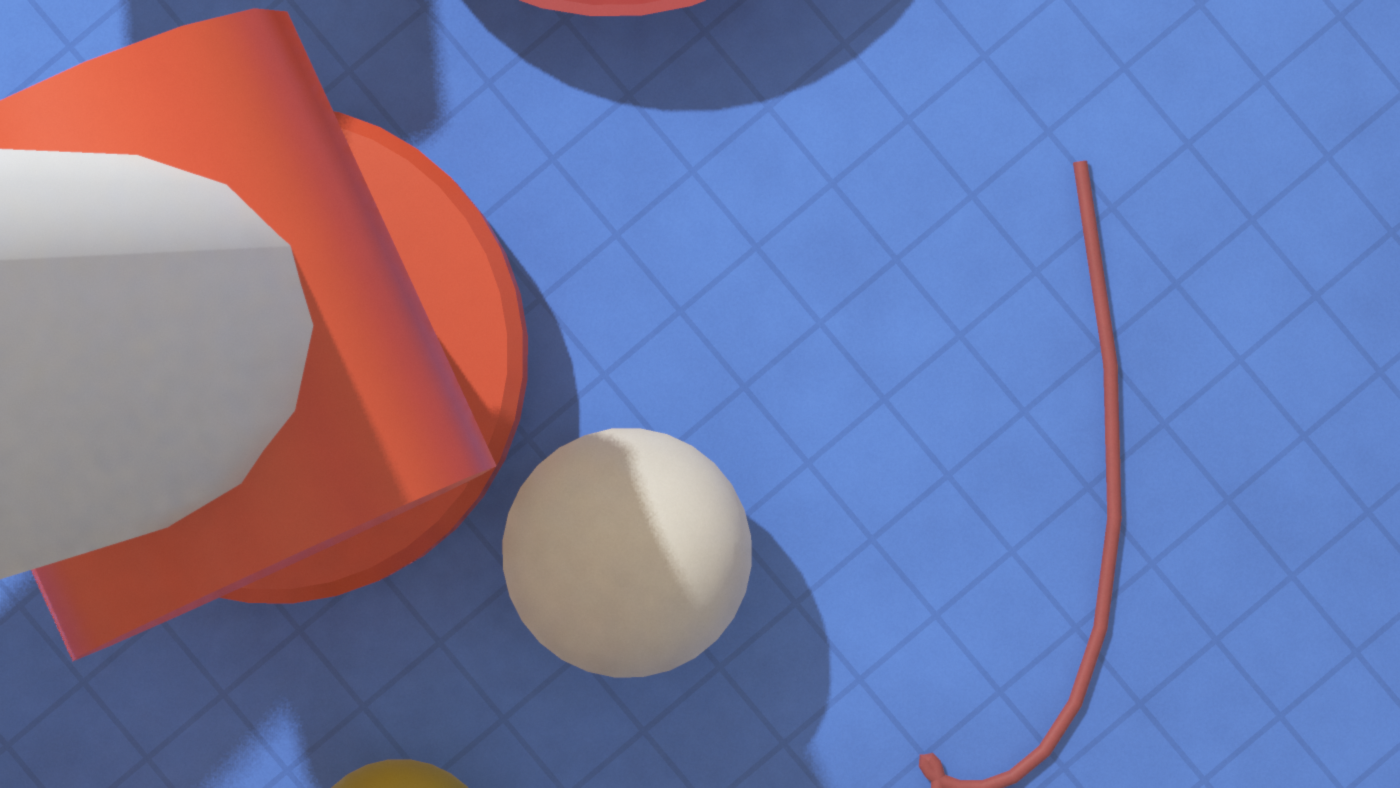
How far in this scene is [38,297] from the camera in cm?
57.0

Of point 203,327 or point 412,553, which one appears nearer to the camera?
point 203,327

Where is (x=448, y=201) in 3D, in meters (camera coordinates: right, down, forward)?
(-0.067, -0.051, 0.934)

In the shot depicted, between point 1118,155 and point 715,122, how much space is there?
0.11m

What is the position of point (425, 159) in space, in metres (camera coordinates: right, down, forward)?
(-0.074, -0.063, 0.938)

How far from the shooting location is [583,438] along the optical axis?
0.93 metres

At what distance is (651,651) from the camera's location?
914mm

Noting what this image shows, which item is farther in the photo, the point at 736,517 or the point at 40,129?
the point at 736,517

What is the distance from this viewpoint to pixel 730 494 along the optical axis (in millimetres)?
924

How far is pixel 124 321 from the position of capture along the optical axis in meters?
0.61

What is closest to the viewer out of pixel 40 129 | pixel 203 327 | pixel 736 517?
pixel 203 327

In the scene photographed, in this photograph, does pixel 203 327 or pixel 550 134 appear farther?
pixel 550 134

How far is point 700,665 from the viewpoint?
3.174 ft

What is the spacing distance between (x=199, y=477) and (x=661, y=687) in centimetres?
30.6

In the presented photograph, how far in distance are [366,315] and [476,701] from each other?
247 millimetres

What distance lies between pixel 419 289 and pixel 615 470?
7.5cm

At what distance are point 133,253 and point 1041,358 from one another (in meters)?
0.39

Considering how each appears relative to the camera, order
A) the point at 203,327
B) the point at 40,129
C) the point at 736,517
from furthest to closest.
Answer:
the point at 736,517, the point at 40,129, the point at 203,327

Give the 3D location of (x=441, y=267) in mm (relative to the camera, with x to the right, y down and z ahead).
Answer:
(-69, -34, 934)

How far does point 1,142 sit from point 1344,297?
1.334 feet

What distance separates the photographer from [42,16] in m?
0.97

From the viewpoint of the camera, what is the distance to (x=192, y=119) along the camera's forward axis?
2.393ft

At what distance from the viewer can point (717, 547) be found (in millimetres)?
912
